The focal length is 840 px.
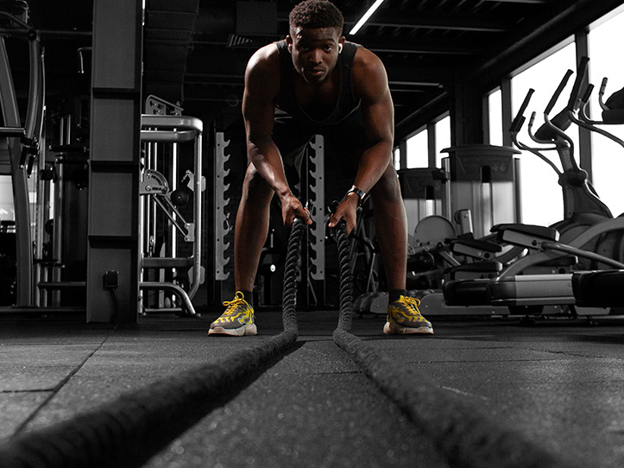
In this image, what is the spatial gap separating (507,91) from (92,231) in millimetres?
6767

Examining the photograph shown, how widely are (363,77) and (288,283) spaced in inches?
30.1

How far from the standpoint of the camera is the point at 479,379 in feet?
4.20

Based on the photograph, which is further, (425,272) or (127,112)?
(425,272)

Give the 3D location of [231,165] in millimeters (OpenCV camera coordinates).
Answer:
(-1229, -1052, 12793)

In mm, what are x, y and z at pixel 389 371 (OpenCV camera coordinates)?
(98, 174, 1063)

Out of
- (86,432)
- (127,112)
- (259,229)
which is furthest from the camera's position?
(127,112)

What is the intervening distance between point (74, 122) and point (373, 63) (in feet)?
17.4

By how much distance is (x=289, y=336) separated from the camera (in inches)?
79.7

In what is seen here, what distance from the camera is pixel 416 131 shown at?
13.2m

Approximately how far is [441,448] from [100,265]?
3783 mm

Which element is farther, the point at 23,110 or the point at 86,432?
the point at 23,110

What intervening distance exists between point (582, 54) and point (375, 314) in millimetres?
3672

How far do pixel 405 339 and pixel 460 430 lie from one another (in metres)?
1.96

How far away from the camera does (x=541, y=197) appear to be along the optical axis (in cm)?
909

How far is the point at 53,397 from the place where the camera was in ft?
3.31

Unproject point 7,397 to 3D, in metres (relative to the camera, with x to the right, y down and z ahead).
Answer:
(-0.37, 0.20, 1.02)

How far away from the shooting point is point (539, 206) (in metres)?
9.12

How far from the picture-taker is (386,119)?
8.97 feet

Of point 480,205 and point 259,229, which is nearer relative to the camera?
point 259,229

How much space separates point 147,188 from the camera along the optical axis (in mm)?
5482

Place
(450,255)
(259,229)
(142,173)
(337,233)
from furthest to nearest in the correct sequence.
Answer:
(450,255)
(142,173)
(259,229)
(337,233)

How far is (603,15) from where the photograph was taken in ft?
25.3
